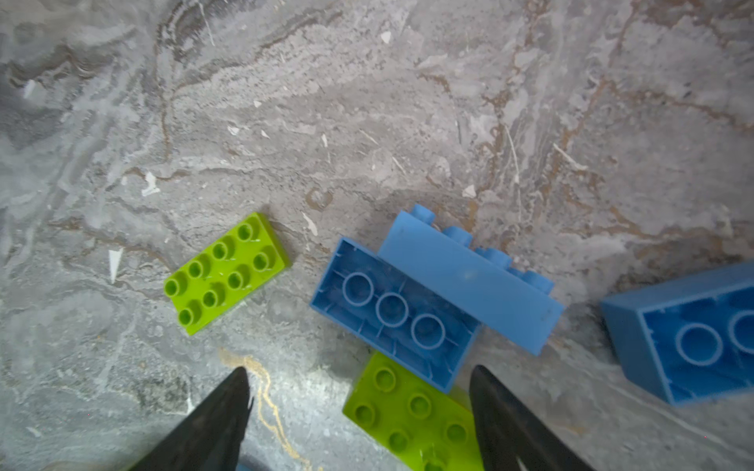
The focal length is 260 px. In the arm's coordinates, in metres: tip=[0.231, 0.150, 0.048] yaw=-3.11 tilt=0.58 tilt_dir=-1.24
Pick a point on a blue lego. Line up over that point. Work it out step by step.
Blue lego: pixel (367, 296)
Spot straight below the gripper: (372, 361)
Gap right in the image ≈ -0.001 m
Gap up in the image ≈ 0.026 m
Image right, in the arm's axes = (cos(yaw), sin(yaw)) = (cos(-3.11), sin(-3.11)) = (-1.000, -0.032)
Image up, in the arm's axes = (-sin(yaw), cos(yaw)) = (0.032, -1.000)
Move = gap right · image right + gap up · image up = -0.001 · (-1.000, -0.032) + 0.026 · (0.032, -1.000) = (0.002, -0.026) m
Goal = tip + move = (0.231, 0.150) + (0.002, -0.026) = (0.233, 0.124) m
Distance to move = √(0.002² + (-0.026)²) = 0.026 m
Already lined up (within 0.02 m)? 0.026 ≥ 0.02, so no
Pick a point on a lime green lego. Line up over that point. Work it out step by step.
Lime green lego: pixel (244, 257)
Spot straight below the gripper: (372, 361)
Gap right in the image ≈ -0.070 m
Gap up in the image ≈ 0.041 m
Image right, in the arm's axes = (cos(yaw), sin(yaw)) = (cos(-3.11), sin(-3.11)) = (-1.000, -0.032)
Image up, in the arm's axes = (-sin(yaw), cos(yaw)) = (0.032, -1.000)
Move = gap right · image right + gap up · image up = -0.070 · (-1.000, -0.032) + 0.041 · (0.032, -1.000) = (0.071, -0.039) m
Goal = tip + move = (0.231, 0.150) + (0.071, -0.039) = (0.302, 0.111) m
Distance to move = √(0.071² + (-0.039)²) = 0.081 m
Already lined up (within 0.02 m)? 0.081 ≥ 0.02, so no
